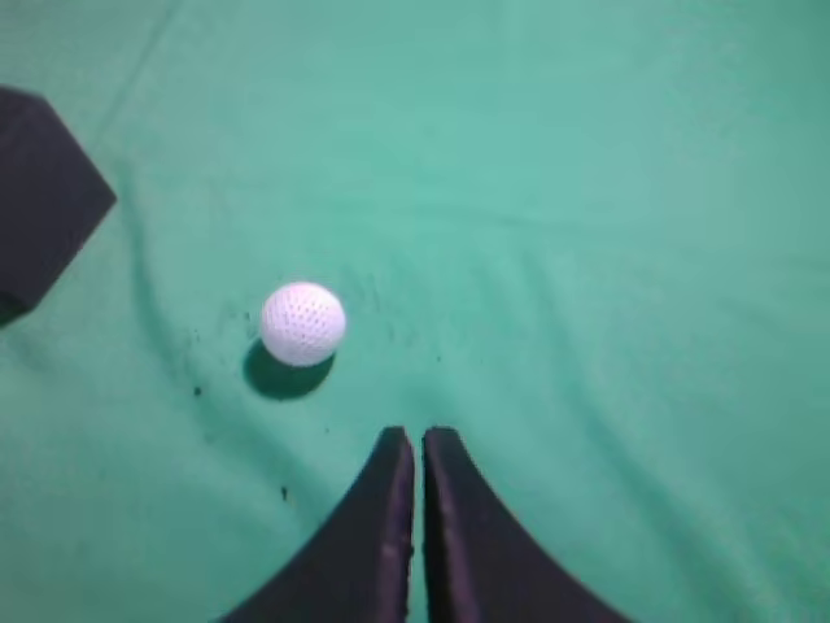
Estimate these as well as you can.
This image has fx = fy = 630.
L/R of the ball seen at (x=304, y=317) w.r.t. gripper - left
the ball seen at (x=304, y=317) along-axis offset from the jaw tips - 15.3 centimetres
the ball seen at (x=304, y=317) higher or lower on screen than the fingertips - higher
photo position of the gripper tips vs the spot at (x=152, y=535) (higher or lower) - higher
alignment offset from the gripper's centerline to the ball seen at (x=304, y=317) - left: 4.5 centimetres, then down: 5.5 centimetres
